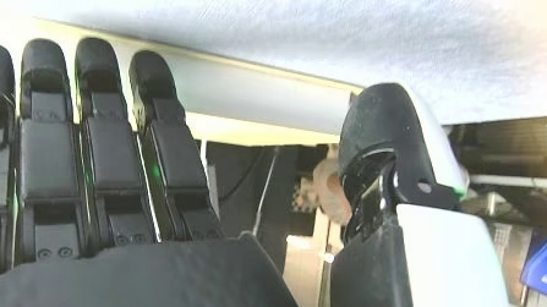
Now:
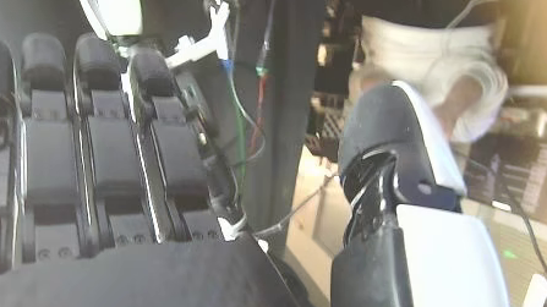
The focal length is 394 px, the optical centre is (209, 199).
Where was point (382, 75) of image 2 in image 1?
hidden
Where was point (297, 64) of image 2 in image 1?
[274, 182]
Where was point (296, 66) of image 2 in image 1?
[273, 185]
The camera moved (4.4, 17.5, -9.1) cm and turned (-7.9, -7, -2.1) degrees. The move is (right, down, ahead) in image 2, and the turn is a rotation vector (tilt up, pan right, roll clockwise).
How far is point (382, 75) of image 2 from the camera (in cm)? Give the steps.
In image 1: hidden, so can't triangulate
Estimated depth ≈ 132.6 cm
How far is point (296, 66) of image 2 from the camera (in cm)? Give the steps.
In image 1: (273, 185)
Lens distortion: small
With the camera's turn undone = (273, 185) rotated by (7.9, 7, 2.1) degrees = (327, 132)
Shift in y = 132 - 66 = 66 px
Pixels from centre = 132 - 199 = -67 px
Depth = (focal length * move down - pixels from centre * move ahead) / shift = (394 * 17.5 - (-67) * (-9.1)) / 66 = (6895 - 609.7) / 66 = 6285.3 / 66 = 95.2 cm
